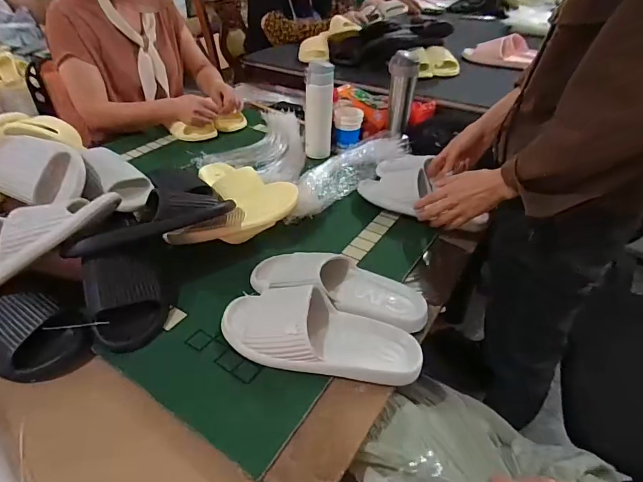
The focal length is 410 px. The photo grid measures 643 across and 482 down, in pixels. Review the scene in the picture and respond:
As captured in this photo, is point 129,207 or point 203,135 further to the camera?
point 203,135

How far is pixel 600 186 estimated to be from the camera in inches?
22.18

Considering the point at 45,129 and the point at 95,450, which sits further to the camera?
the point at 45,129

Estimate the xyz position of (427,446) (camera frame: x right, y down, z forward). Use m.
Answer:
(0.128, 0.250, 0.503)

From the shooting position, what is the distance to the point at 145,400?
50.1cm

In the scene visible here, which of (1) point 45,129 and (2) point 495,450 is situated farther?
(1) point 45,129

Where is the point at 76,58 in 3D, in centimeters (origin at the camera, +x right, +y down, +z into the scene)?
(-65.3, -48.7, 104.5)

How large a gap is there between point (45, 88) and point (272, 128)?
2.835ft

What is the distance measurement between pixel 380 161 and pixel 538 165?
1.467 feet

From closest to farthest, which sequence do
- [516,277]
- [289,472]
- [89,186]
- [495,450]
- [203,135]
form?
[289,472], [495,450], [89,186], [516,277], [203,135]

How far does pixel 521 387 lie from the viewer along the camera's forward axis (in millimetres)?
862

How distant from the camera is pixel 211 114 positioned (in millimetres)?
1071

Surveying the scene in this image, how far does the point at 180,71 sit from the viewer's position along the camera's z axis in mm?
1300

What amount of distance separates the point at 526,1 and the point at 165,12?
63.35 inches

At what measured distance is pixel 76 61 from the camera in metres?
1.048

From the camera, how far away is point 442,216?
2.505 ft

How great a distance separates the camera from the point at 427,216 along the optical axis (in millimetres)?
785

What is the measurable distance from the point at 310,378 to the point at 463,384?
35.67 inches

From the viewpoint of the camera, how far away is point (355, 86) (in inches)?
46.36

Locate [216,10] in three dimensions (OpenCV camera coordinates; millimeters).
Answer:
(-513, -1118, 1946)

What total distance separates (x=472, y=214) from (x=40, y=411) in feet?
2.281

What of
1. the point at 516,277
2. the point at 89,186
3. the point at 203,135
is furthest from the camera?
the point at 203,135

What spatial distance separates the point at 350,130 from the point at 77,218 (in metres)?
0.723
